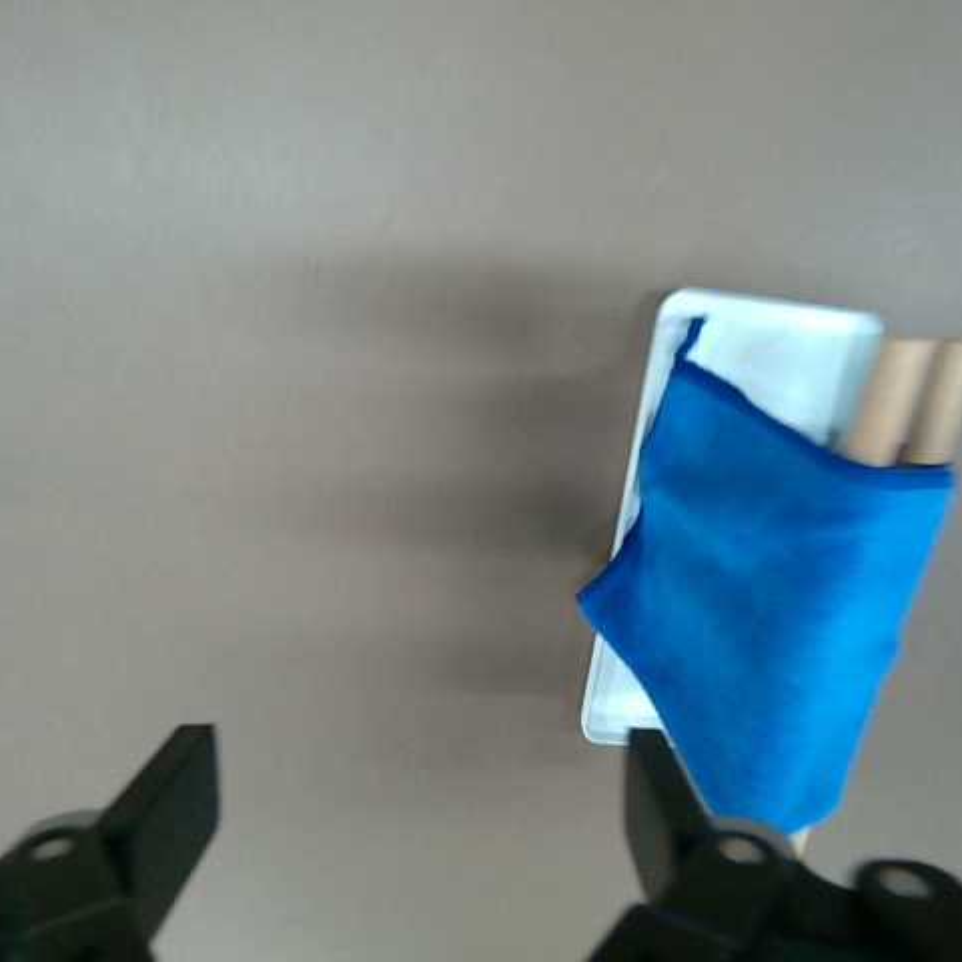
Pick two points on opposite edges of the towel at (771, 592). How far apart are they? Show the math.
True size: about 12.6 cm
Opposite edges: (628, 534), (897, 643)
Size in pixels = sqrt((897 - 628)^2 + (643 - 534)^2) = 290 px
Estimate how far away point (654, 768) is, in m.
0.134
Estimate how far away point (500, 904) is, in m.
0.456
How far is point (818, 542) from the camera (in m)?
0.264
